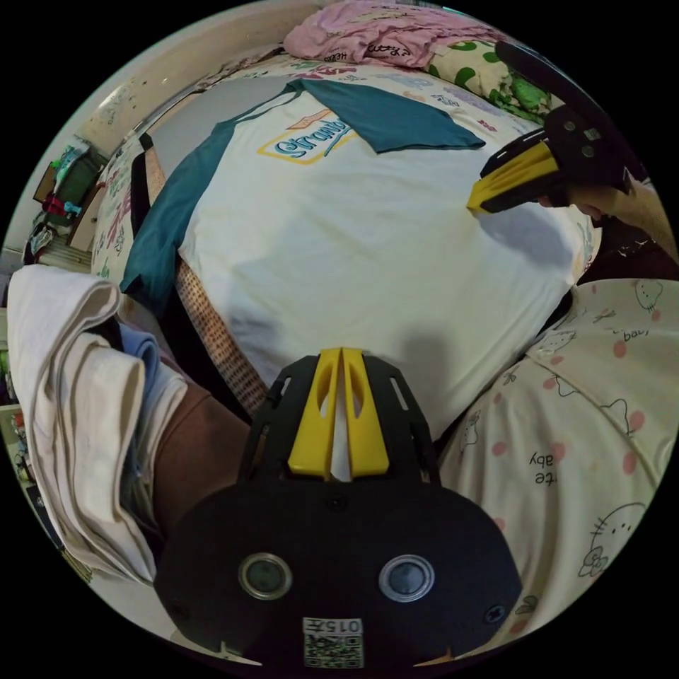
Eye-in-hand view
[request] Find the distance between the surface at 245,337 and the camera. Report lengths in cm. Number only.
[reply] 23.3
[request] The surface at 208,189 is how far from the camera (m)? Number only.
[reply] 0.245
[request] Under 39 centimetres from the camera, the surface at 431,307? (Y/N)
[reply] Y
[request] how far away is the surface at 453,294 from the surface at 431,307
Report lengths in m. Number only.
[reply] 0.035
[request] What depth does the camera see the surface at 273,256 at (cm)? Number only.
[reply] 23.2
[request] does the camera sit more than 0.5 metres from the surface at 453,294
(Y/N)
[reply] N
